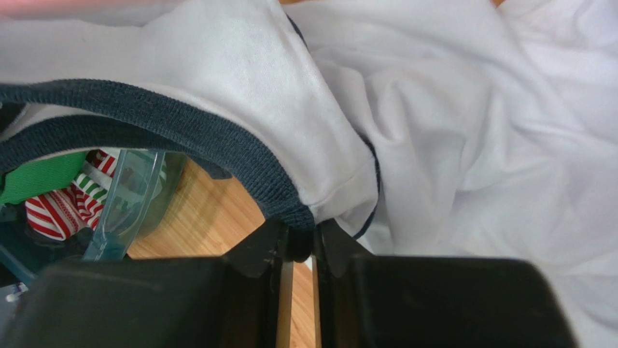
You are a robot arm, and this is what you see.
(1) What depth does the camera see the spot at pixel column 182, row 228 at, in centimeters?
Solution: 29.5 centimeters
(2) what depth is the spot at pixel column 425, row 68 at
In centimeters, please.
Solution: 15.2 centimeters
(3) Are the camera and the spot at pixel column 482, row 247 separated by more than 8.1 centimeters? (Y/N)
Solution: Y
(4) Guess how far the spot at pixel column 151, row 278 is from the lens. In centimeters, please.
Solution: 3.3 centimeters
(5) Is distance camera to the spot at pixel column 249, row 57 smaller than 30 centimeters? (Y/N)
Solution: Y
